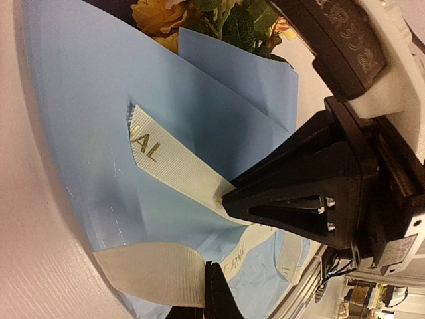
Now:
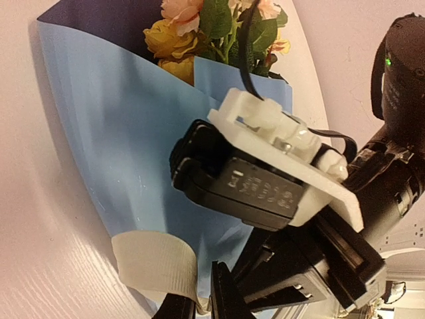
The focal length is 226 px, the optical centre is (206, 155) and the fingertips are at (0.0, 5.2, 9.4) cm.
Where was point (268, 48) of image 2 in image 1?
[271, 28]
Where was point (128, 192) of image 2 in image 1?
[100, 176]
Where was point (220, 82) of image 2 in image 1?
[211, 58]
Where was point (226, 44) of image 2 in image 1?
[220, 19]
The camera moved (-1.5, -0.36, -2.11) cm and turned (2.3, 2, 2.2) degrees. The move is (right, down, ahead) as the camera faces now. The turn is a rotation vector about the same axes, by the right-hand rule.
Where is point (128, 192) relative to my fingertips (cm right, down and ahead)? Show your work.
In image 1: (100, 176)
Lens distortion: too large to triangulate
Estimated depth ≈ 13.2 cm
Right of the camera ≈ -4.8 cm
Down from the camera ≈ 2.3 cm
Offset = (right, down, depth) − fingertips = (-4.8, 2.3, 13.2) − (0.0, 5.2, 9.4) = (-4.8, -2.9, 3.8) cm
Would the fingertips close on that exact spot? no
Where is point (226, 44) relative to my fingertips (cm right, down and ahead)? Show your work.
In image 1: (220, 19)
Lens distortion: noticeable, but triangulation still works here
With the camera's turn undone = (220, 19) rotated by (-2.3, -2, -2.2) degrees = (207, 31)
Parallax in x = 207 − 226 = -19 px
Pixels from centre = 207 − 206 = 1 px
Depth = (focal length × move right − pixels from centre × move ahead) ÷ parallax = (226 × (-1.5) − 1 × (-2.11)) ÷ (-19) = (-339 − (-2.11)) ÷ (-19) = -336.89 ÷ (-19) = 17.7 cm
Right of the camera ≈ 1.6 cm
Down from the camera ≈ -9.4 cm
Offset = (right, down, depth) − fingertips = (1.6, -9.4, 17.7) − (0.0, 5.2, 9.4) = (1.6, -14.6, 8.3) cm
Would the fingertips close on that exact spot? no
